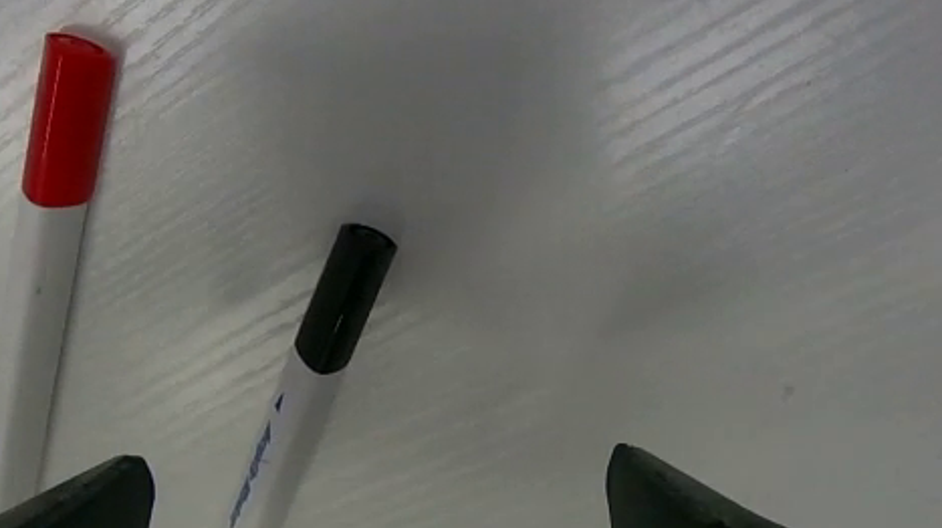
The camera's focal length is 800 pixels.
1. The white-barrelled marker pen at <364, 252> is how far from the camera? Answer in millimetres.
roughly 157 millimetres
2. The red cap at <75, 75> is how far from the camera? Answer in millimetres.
roughly 142 millimetres
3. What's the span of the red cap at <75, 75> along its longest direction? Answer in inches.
roughly 1.2 inches
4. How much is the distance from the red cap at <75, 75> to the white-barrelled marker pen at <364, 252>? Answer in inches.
roughly 2.4 inches
